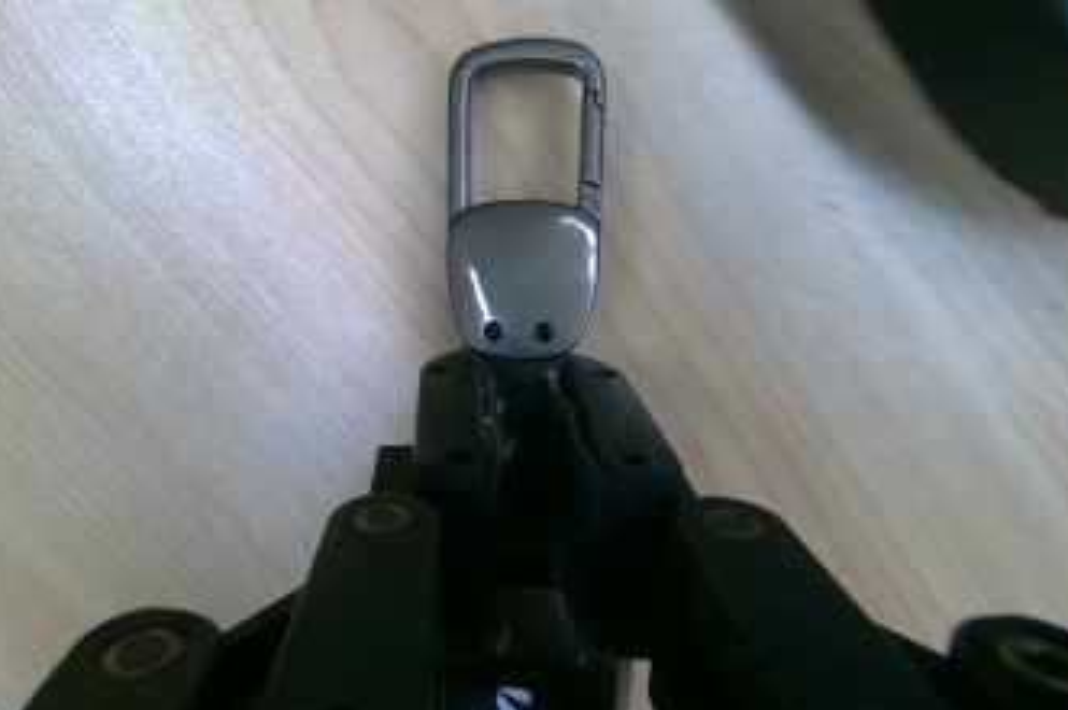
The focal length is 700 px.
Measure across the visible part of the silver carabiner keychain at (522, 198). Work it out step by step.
Actual size ≈ 2.1 cm
Opposite edges: (450, 198), (598, 198)
Size in the image = 598 - 450 = 148 px
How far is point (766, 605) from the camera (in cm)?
6.0
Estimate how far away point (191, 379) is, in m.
0.118
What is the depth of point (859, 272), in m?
0.109
